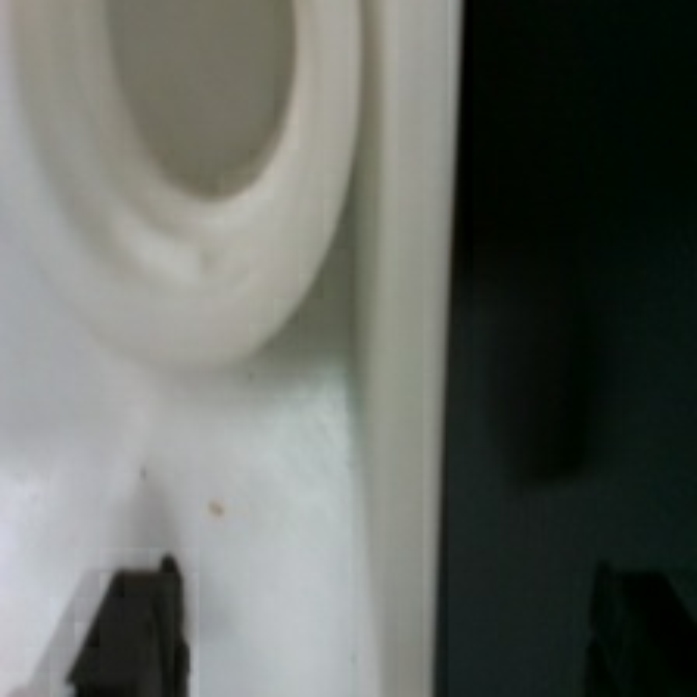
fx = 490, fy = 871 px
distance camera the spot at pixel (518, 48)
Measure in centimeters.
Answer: 8.6 centimeters.
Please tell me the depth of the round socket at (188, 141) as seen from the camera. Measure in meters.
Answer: 0.082 meters.
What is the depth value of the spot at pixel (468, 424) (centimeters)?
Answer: 10.0 centimeters.
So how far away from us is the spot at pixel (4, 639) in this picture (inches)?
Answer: 3.8 inches.
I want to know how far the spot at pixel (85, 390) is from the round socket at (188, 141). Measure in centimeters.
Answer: 3.2 centimeters.
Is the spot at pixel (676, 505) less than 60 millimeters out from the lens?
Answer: No.
